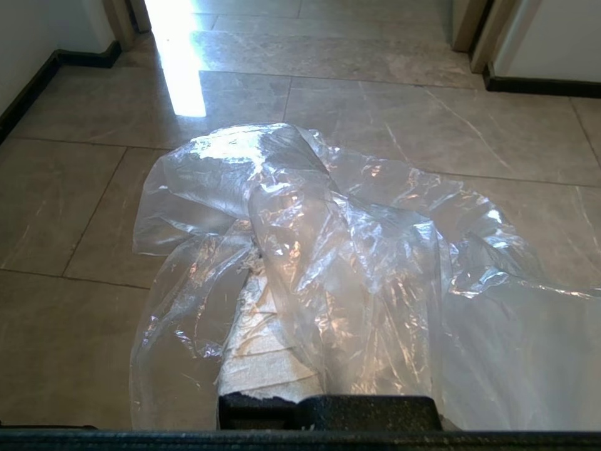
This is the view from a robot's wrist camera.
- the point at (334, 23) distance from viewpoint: 58.1 in
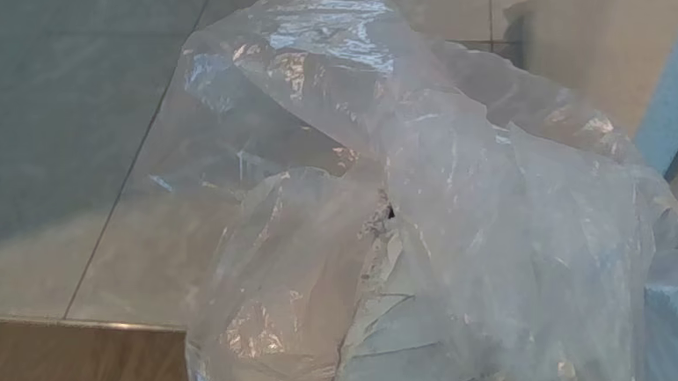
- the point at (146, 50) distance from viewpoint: 46.5 in
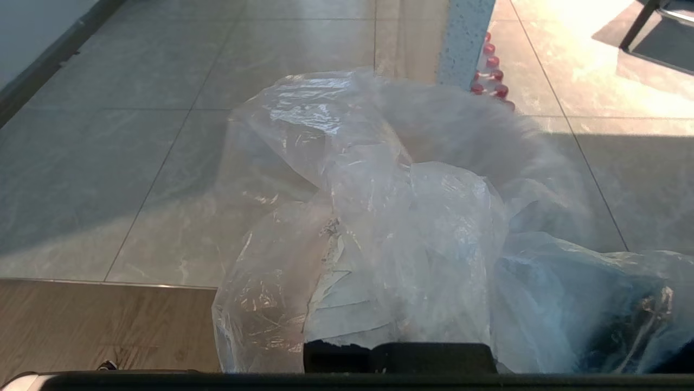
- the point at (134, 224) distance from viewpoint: 35.4 in
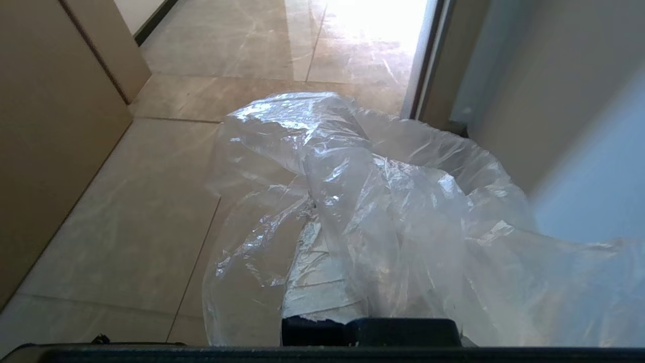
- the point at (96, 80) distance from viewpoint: 37.6 in
